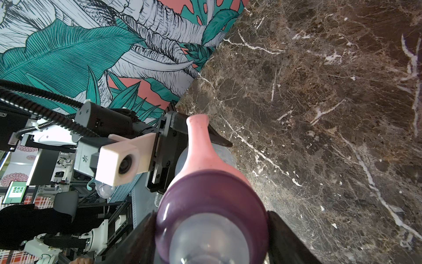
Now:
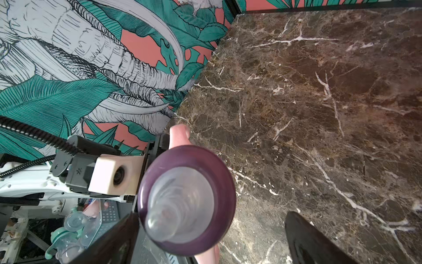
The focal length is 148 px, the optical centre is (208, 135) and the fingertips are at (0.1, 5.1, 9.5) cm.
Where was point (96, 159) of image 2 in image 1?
[99, 148]
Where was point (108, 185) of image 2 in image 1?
[113, 177]
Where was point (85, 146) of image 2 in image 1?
[100, 114]
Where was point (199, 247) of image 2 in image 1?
out of view
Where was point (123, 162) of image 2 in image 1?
[129, 152]
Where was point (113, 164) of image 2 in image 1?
[116, 156]
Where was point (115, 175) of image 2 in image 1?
[121, 165]
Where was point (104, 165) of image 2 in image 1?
[108, 156]
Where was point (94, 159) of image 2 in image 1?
[98, 148]
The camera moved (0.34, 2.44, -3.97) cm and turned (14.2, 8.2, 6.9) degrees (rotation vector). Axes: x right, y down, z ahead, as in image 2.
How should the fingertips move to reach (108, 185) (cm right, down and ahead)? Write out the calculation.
In image 1: (113, 177)
Lens distortion: small
Corrected for the turn = (113, 177) rotated by (-14.2, -8.2, -6.9) degrees = (74, 245)
Parallax in y = 245 - 185 = 60 px
Pixels from centre = 245 - 135 = 110 px
Depth = (focal length * move down - pixels from centre * move ahead) / parallax = (148 * 2.44 - 110 * (-3.97)) / 60 = (361.12 - (-436.7)) / 60 = 797.82 / 60 = 13.3 cm
Right of the camera: about -9.1 cm
Down from the camera: about 4.1 cm
Offset = (right, down, depth) - fingertips = (-9.1, 4.1, 13.3) - (0.1, 5.1, 9.5) = (-9.2, -1.0, 3.8) cm
Between the fingers? no
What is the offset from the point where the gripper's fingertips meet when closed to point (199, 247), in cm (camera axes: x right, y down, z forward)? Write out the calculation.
In image 1: out of view, so can't triangulate
Estimated depth: about 8.1 cm
Right of the camera: about -0.5 cm
Down from the camera: about 5.7 cm
Offset = (right, down, depth) - fingertips = (-0.5, 5.7, 8.1) - (0.1, 5.1, 9.5) = (-0.6, 0.6, -1.4) cm
Between the fingers? yes
